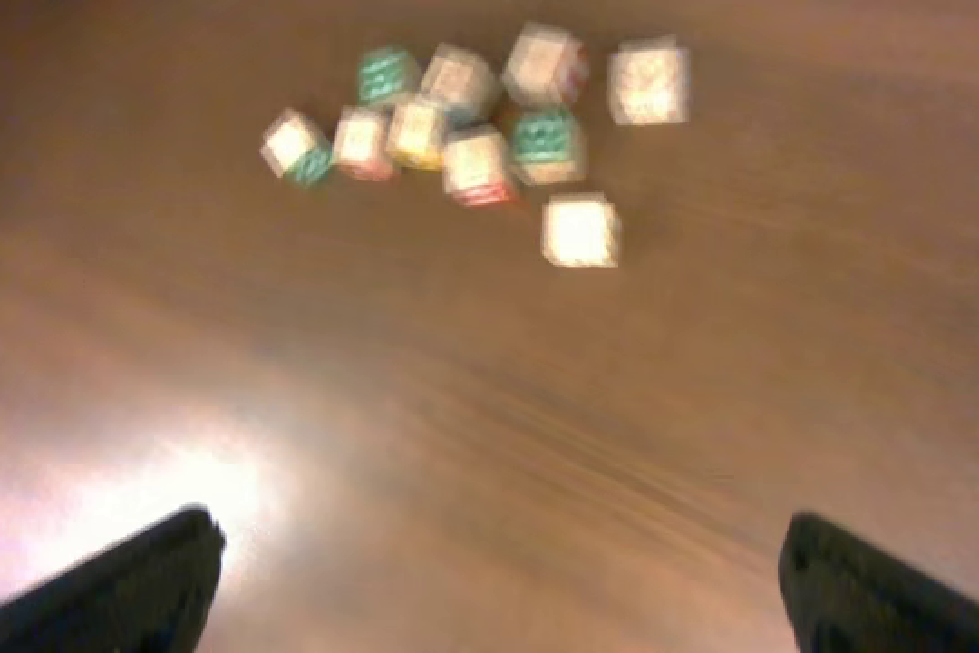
Operator: Sideways distance, fingertips to the block seen at <649, 62>?
Robot: The lateral shift required before the jaws line up with the block seen at <649, 62> is 8.2 centimeters right.
Operator: Where's the cube seen at <294, 151> relative to the claw, left or right?
Robot: To center on the cube seen at <294, 151>, the arm must translate left.
Operator: What vertical correction in the tool frame aligns the tool tip with the cube seen at <294, 151>?
Robot: The vertical component of the cube seen at <294, 151>'s offset from the gripper axis, in the wrist image, is 1.2 centimeters up.
